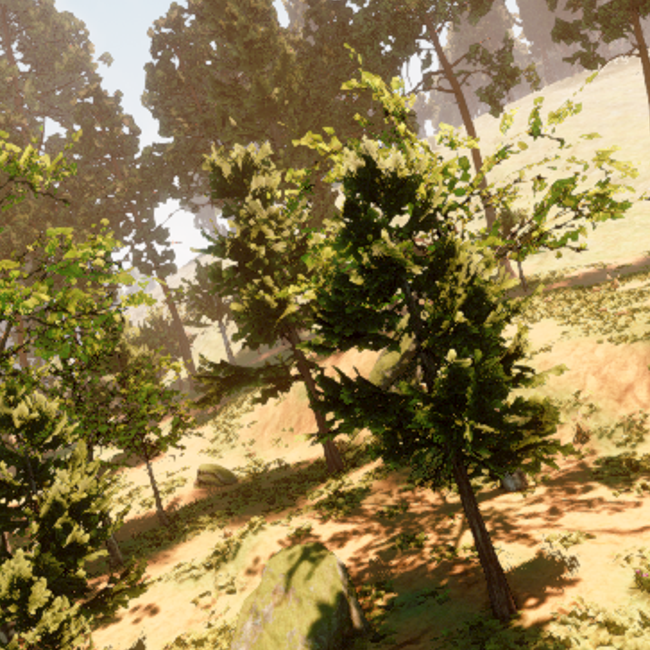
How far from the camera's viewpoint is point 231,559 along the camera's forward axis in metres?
15.5

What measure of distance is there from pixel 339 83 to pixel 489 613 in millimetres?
35218

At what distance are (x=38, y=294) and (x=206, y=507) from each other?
12.7m

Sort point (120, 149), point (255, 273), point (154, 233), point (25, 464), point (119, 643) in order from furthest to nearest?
point (120, 149) → point (154, 233) → point (255, 273) → point (119, 643) → point (25, 464)

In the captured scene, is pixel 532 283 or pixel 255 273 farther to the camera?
pixel 532 283

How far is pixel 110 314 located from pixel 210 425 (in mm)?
19168

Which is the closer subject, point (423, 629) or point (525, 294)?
point (423, 629)

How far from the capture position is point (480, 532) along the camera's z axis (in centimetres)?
1047

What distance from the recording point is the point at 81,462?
12432mm

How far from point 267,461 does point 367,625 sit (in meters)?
18.2

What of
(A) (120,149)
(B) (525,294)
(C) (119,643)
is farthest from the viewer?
(A) (120,149)

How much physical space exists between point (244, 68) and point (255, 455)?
28.2 metres

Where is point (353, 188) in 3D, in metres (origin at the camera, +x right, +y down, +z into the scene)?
(0.52, -2.53, 10.30)

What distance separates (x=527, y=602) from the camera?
35.1 ft

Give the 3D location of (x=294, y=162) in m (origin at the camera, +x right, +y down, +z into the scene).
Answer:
(-2.52, -13.58, 46.10)

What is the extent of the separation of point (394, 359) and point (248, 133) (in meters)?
23.4

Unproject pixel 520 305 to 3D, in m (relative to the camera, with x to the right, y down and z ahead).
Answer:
(3.32, -0.38, 9.76)

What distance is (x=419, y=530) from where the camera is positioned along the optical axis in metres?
15.1

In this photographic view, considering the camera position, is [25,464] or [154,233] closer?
[25,464]

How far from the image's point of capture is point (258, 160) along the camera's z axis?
23.5m

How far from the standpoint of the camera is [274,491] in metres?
22.5

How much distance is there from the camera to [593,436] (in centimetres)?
1737

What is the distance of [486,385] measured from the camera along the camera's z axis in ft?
28.7
